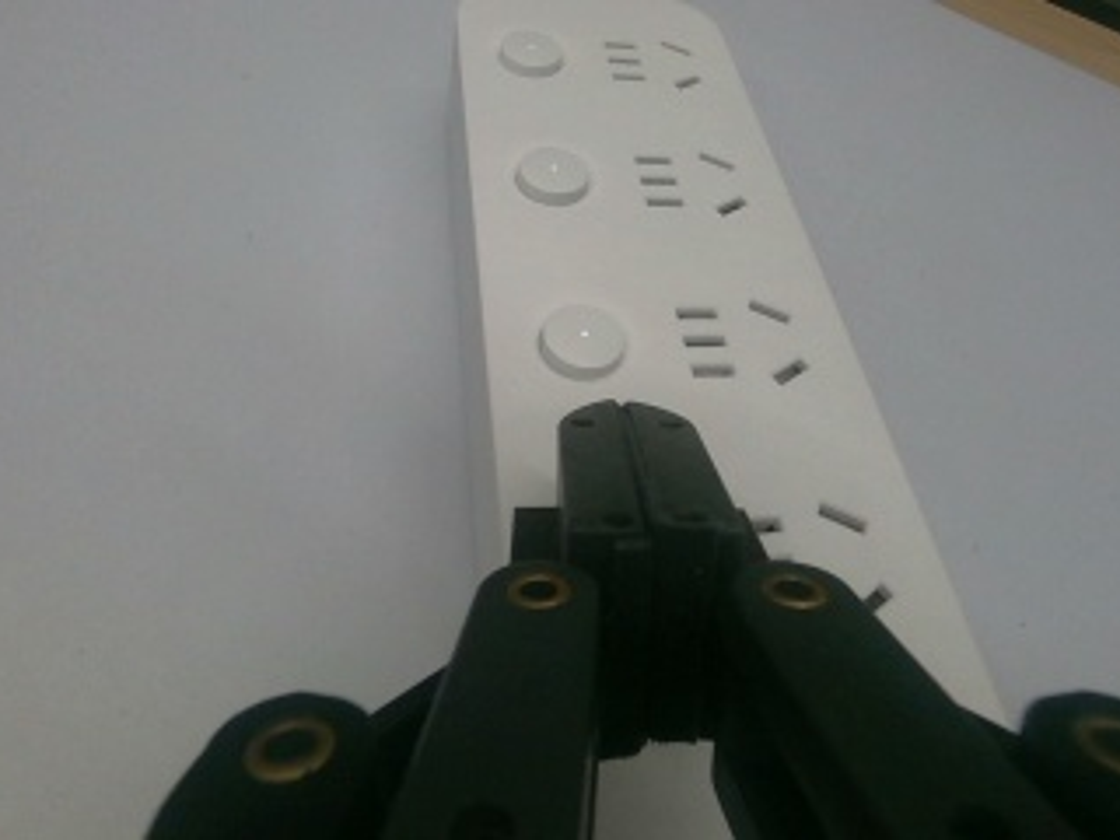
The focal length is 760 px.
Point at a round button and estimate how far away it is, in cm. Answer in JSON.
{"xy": [582, 337], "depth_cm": 13.5}
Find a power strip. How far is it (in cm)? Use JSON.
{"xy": [652, 225], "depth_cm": 15.7}
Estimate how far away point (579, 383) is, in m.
0.125
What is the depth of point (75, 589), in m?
0.131
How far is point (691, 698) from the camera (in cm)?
7.7
